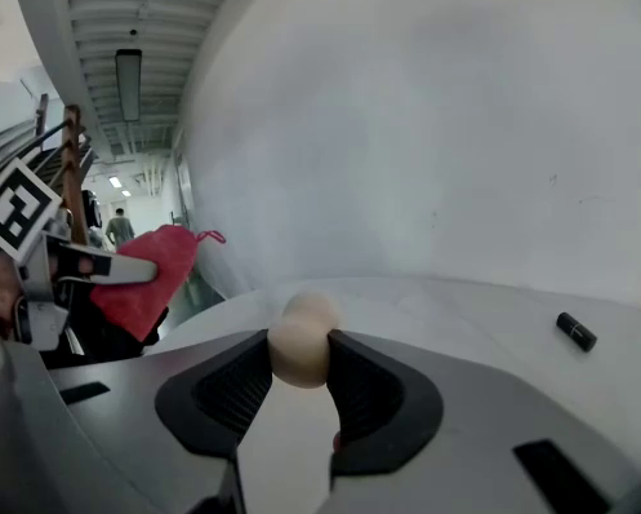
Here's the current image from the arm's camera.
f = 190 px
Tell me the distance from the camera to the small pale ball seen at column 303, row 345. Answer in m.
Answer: That's 0.10 metres.
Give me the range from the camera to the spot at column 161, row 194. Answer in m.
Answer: The depth is 3.73 metres.
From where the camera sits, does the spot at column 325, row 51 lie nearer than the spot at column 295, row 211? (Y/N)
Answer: Y.
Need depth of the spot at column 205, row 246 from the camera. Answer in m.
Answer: That's 2.02 metres.
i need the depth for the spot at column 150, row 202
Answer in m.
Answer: Approximately 3.56 metres.
